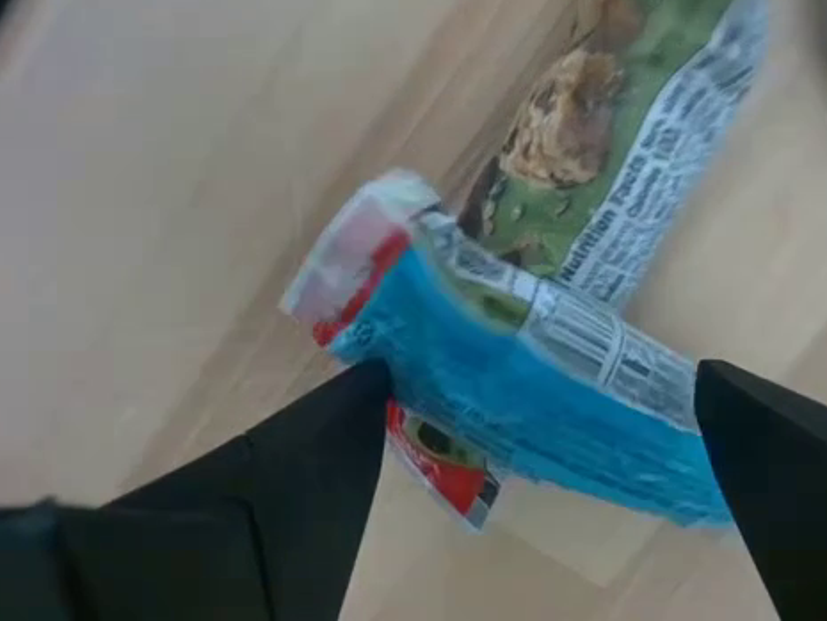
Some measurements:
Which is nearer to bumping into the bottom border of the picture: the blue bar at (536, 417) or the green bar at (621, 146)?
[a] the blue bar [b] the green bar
a
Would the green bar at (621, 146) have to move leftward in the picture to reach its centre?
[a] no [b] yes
b
